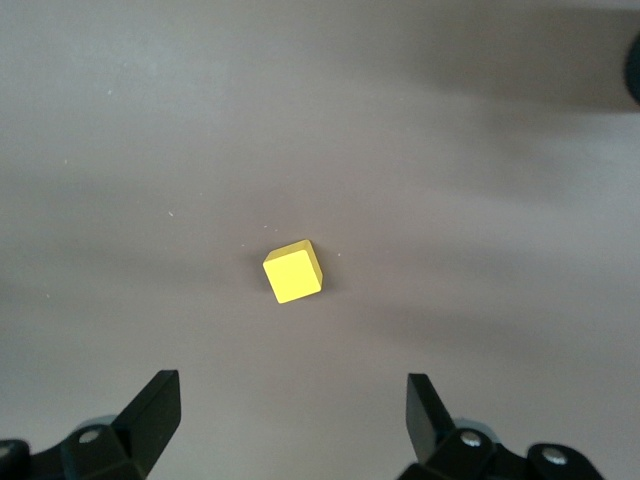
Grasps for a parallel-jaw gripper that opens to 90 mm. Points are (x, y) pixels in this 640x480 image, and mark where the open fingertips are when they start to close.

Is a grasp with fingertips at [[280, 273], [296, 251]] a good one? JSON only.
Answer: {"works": false, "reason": "too_narrow"}

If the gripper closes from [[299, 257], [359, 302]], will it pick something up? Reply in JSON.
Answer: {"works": false, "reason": "finger_hits_object"}

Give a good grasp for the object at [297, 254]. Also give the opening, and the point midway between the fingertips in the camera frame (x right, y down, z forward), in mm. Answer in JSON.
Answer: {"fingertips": [[268, 240], [321, 293]], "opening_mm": 85, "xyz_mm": [-30, 28, 432]}

